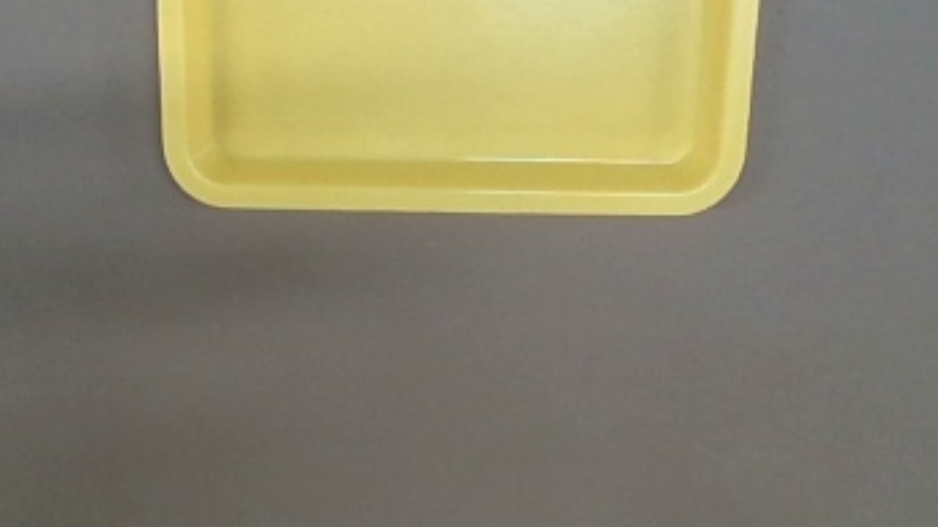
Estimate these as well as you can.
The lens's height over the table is 0.609 meters.
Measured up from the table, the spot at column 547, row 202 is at 0.024 meters.
